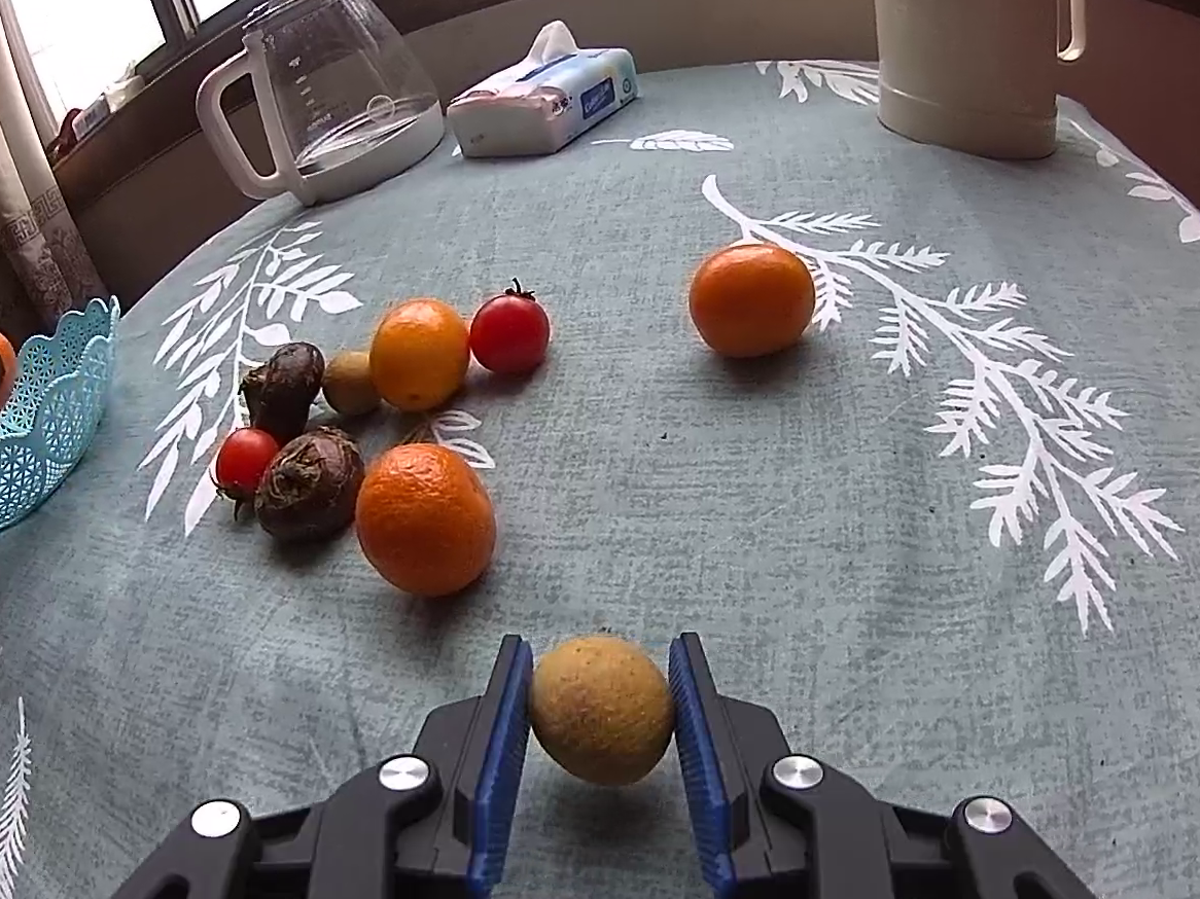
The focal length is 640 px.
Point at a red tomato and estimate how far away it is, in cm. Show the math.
Location: (512, 325)
Edge pixels: (476, 359), (544, 312)
Apparent span = sqrt((544 - 476)^2 + (359 - 312)^2) = 83 px
True span ≈ 3.0 cm
Distance = focal length * true span / apparent span = 640 * 3.0 / 83 = 23.1 cm
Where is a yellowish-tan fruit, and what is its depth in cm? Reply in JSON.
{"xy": [603, 715], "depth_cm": 10.2}
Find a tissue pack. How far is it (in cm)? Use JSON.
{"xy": [563, 88], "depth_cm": 37.4}
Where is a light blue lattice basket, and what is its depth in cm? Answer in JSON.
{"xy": [60, 386], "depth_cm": 23.2}
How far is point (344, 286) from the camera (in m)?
0.32
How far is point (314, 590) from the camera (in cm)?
18.3
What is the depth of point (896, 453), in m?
0.16
